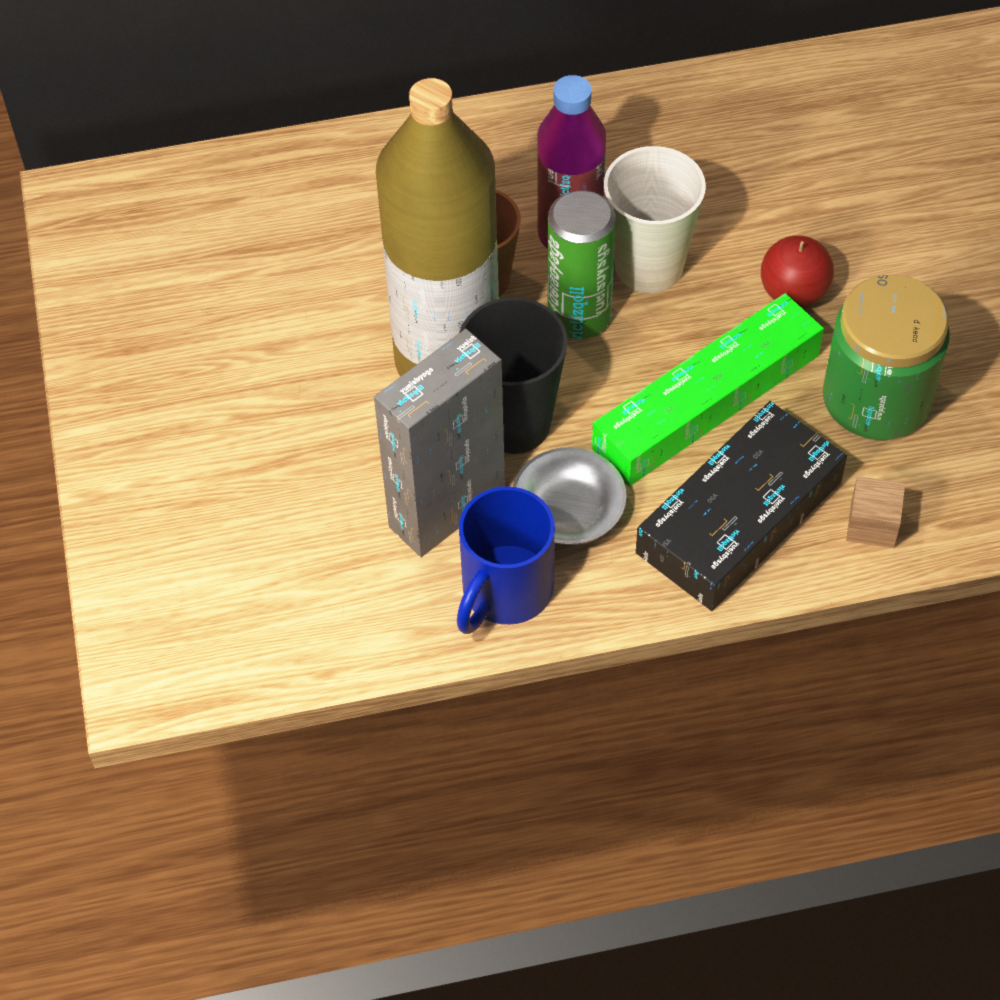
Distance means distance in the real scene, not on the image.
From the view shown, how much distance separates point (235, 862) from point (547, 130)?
110.2cm

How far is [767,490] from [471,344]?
267 millimetres

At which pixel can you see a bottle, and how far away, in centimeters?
[569,148], 170.6 centimeters

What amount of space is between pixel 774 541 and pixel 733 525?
0.138ft

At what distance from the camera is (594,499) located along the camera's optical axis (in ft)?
5.506

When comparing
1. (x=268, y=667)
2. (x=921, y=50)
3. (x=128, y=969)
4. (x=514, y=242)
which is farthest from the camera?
(x=128, y=969)

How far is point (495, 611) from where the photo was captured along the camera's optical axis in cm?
160.9

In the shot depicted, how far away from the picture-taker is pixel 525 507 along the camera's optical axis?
63.11 inches

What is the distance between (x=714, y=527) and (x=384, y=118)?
53.1 centimetres

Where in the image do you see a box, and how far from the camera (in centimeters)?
(707, 389), 169.0 centimeters

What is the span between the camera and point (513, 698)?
257.8cm

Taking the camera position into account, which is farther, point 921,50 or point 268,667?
point 921,50

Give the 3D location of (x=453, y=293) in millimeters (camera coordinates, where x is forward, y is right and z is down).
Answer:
(1621, -35, -158)

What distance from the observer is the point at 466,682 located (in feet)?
5.267

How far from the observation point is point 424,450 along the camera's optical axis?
154.3cm

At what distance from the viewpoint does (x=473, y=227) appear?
1.569 m

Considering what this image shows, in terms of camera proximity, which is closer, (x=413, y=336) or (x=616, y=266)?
(x=413, y=336)

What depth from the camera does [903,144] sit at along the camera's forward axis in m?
1.876

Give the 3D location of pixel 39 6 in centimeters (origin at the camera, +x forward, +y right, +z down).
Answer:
(187.5, -40.6, -43.5)
